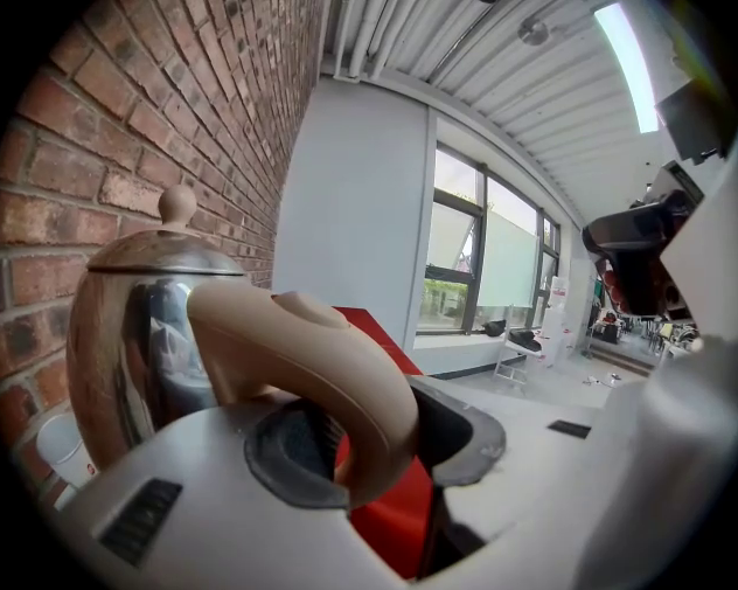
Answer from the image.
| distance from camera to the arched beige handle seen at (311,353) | 0.06 m |
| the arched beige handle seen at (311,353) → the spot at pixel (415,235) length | 1.42 m |
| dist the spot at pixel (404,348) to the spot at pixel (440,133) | 2.23 m |
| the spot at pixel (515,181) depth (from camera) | 1.78 m |
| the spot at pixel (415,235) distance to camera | 1.33 m |
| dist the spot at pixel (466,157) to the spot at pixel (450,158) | 0.25 m |
